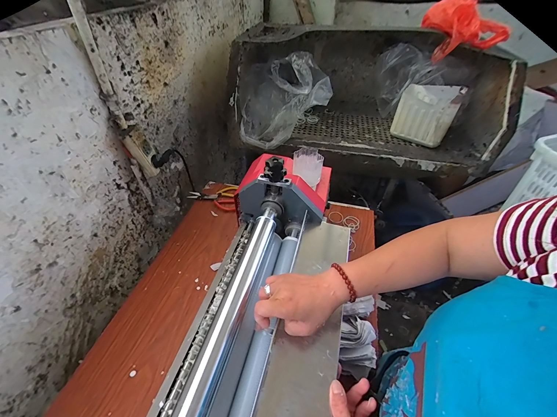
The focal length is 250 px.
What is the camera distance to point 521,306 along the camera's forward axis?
8.48 inches

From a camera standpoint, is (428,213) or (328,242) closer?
(328,242)

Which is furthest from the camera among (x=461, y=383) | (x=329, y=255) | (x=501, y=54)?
(x=501, y=54)

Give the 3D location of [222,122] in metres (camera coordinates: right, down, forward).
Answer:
(-0.287, -0.436, 1.288)

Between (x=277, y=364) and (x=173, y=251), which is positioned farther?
(x=173, y=251)

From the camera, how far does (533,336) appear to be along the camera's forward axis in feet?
0.636

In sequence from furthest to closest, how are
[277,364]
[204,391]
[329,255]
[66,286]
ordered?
1. [66,286]
2. [329,255]
3. [277,364]
4. [204,391]

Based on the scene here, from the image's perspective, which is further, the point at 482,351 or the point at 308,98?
the point at 308,98

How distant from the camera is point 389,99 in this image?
3.668 ft

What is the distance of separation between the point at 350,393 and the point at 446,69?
1153 mm

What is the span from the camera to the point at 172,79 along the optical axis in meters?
0.832

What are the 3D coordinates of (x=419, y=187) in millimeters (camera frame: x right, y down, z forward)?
(753, -111, 1354)

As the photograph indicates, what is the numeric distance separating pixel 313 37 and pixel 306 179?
861 millimetres

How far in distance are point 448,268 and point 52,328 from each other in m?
0.800

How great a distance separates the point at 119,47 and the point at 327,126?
795 millimetres

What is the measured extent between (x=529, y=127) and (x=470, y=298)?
202.7 centimetres

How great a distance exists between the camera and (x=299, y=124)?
1.143 metres

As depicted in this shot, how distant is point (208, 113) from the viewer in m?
1.138

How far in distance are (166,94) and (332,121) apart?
2.340 feet

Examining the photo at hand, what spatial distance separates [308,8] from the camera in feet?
5.023

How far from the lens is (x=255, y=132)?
3.414ft

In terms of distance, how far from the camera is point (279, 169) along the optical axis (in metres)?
0.499

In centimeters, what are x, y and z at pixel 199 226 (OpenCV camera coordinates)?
(-25.4, 5.7, 81.4)
